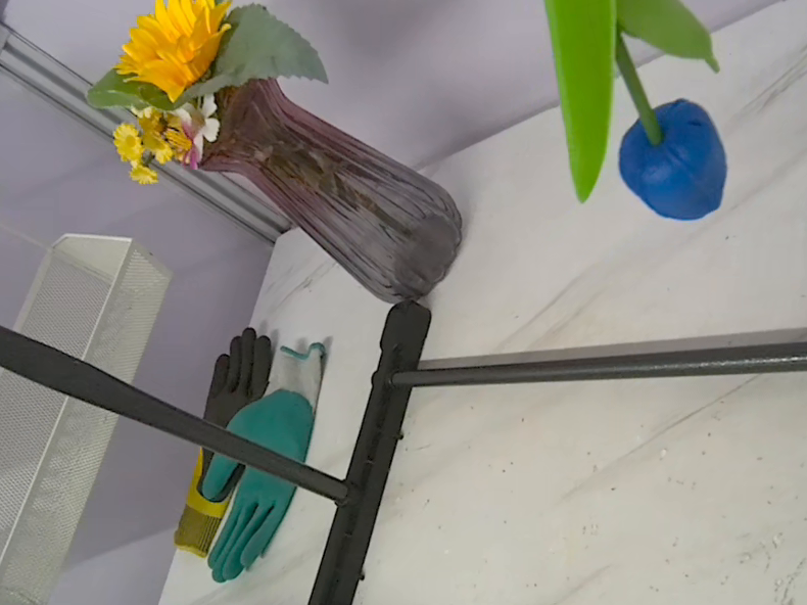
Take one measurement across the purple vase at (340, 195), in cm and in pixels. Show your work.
Real size ≈ 21.1 cm
Edges: (219, 115), (449, 268)
Size in pixels = sqrt((449 - 219)^2 + (268 - 115)^2) = 276 px
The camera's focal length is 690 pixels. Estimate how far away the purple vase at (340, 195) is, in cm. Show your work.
Distance from the camera = focal length * real size / size in pixels = 690 * 21.1 / 276 = 52.8 cm
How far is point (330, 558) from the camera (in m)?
0.512
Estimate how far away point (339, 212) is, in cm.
53.3
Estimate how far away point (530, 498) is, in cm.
42.5
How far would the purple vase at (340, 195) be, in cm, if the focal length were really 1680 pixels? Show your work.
Distance from the camera = focal length * real size / size in pixels = 1680 * 21.1 / 276 = 128.4 cm
